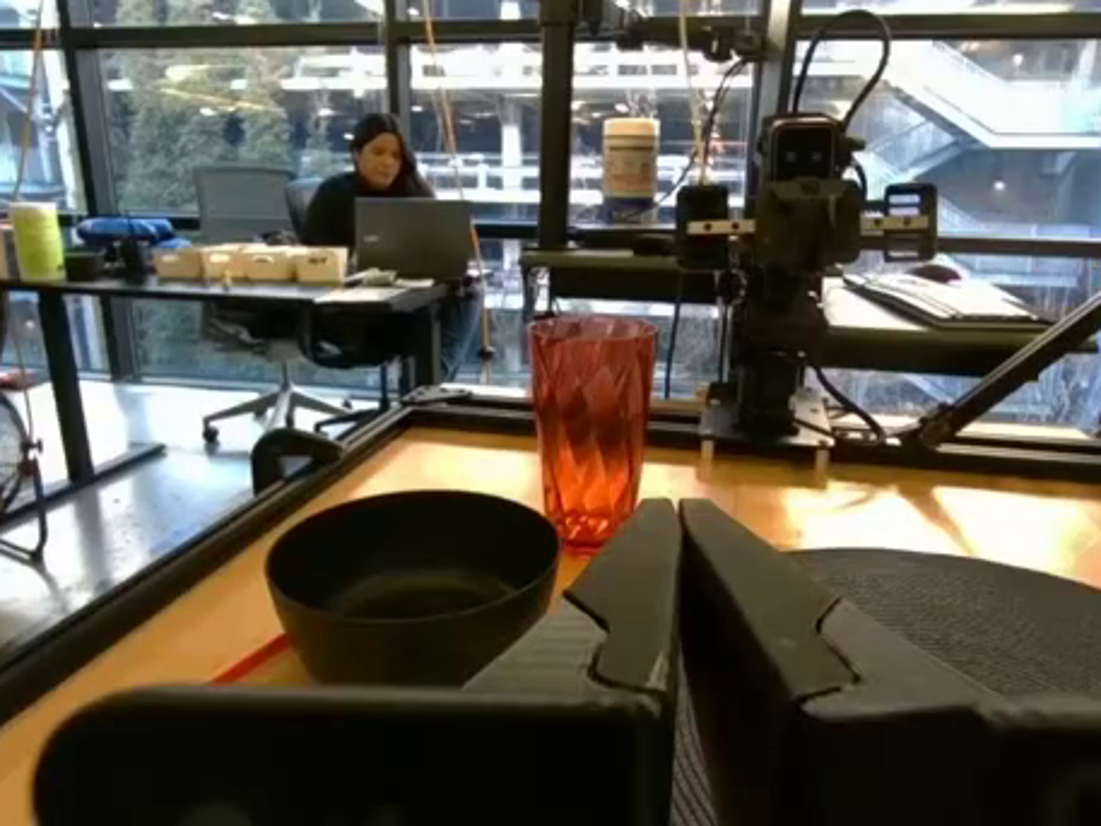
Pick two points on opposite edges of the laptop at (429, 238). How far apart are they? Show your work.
Physical span ≈ 34.4 cm
Edge pixels: (357, 238), (470, 238)
Span in the image = 470 - 357 = 113 px
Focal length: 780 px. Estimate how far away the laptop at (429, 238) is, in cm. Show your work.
Depth = focal length × physical span / span in the image = 780 × 34.4 / 113 = 237.5 cm
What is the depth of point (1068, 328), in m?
0.70
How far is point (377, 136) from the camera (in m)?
2.58
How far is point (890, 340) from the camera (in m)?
1.02
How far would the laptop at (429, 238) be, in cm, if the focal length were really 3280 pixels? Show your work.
Depth = focal length × physical span / span in the image = 3280 × 34.4 / 113 = 998.5 cm
